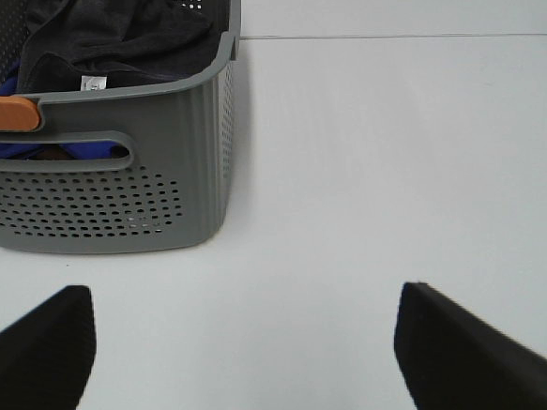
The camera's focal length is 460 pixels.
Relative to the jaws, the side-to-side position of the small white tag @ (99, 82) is 5 inches to the left.
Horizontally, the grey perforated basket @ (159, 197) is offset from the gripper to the left.
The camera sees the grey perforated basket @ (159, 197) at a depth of 15 inches.
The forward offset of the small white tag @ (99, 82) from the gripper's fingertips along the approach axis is 14 inches.
